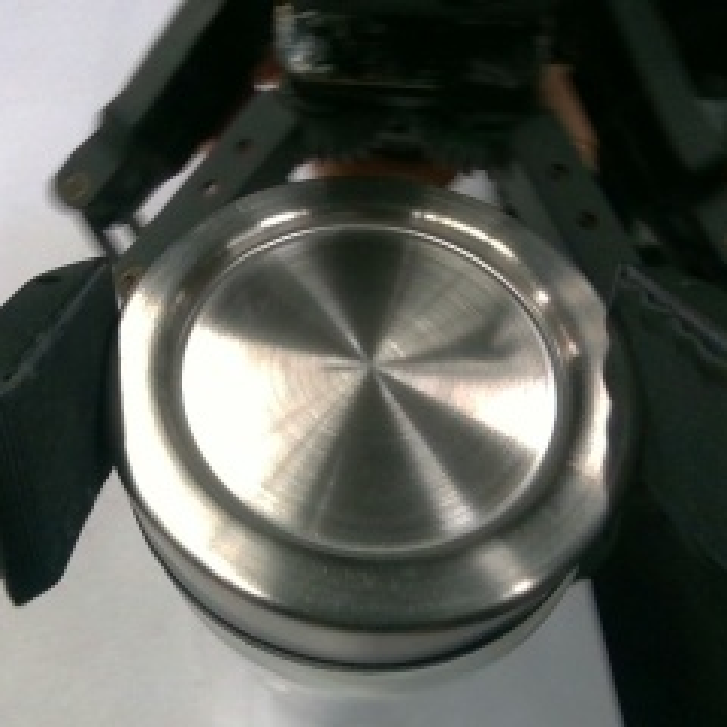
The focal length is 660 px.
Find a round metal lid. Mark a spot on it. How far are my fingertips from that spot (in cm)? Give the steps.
Where the fingertips would meet: pixel (350, 335), depth ≈ 10.8 cm
Round metal lid: pixel (368, 404), depth ≈ 9.4 cm
Forward = object depth − fingertip depth = 9.4 − 10.8 = -1.4 cm
Right of the fingertips ≈ 0.2 cm
Down from the fingertips ≈ 1.0 cm
Distance = √(forward² + right² + down²) = √((-1.4)² + 0.2² + 1.0²) = 1.7 cm
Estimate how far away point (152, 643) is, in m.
0.206
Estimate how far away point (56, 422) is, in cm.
8.3
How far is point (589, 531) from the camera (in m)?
0.085
